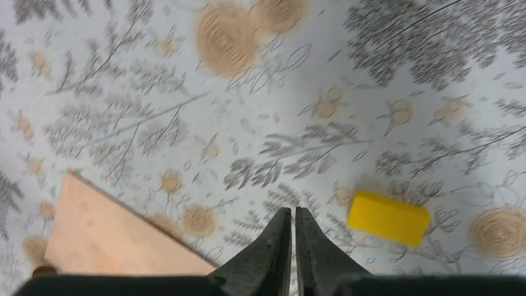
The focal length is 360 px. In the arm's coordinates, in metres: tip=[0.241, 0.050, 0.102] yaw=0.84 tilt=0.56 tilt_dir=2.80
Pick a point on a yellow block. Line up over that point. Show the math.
Yellow block: at (391, 219)
Going straight down, the gripper lands at: (329, 148)
Offset right in the picture: about 0.044 m
Offset up in the picture: about -0.043 m
Picture right, in the arm's axes = (cos(yaw), sin(yaw)) = (cos(0.84), sin(0.84)) = (0.667, 0.745)
Picture up, in the arm's axes = (-sin(yaw), cos(yaw)) = (-0.745, 0.667)
Move = offset right * picture right + offset up * picture up = 0.044 * (0.667, 0.745) + (-0.043) * (-0.745, 0.667) = (0.061, 0.004) m
New position = tip + move = (0.241, 0.050) + (0.061, 0.004) = (0.302, 0.054) m
Distance to move = sqrt(0.061^2 + 0.004^2) = 0.061 m
Lined up to begin with (within 0.02 m)? 0.061 >= 0.02, so no
